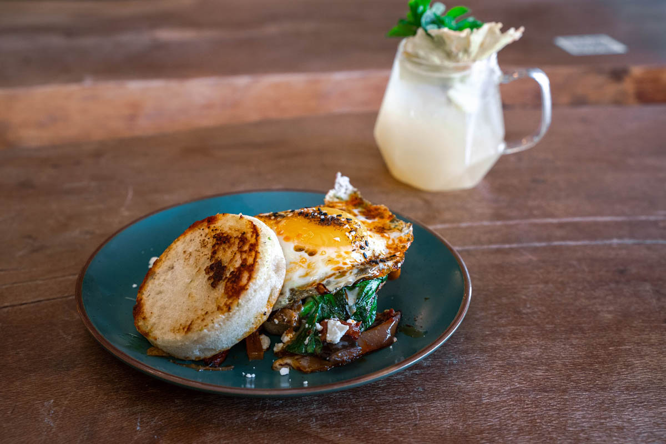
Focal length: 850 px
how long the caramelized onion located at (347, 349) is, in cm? It's 7.3 cm long.
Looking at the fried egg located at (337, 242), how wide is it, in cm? I'd estimate 7.8 cm.
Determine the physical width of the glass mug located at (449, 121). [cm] Around 12.9 cm across.
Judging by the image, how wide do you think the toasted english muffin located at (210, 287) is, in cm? Approximately 9.2 cm.
